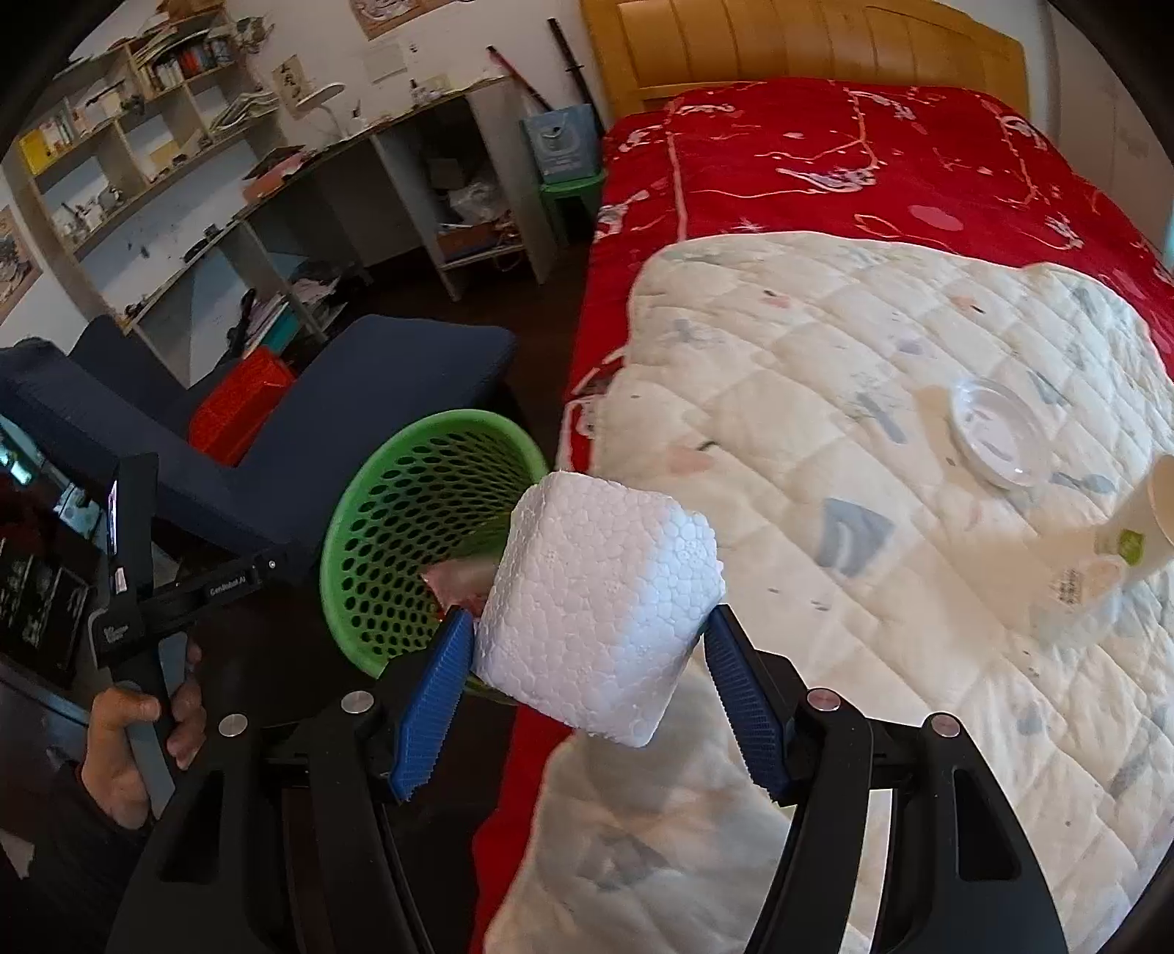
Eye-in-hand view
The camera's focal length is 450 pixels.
1. To grasp the white foam block, what opening width is needed?
Approximately 5.4 centimeters.
2. Which is closest to the camera between the white quilt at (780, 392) and the green stool at (588, 190)?
Going with the white quilt.
3. The white foam block is how far from the camera?
Close to 10.6 centimeters.
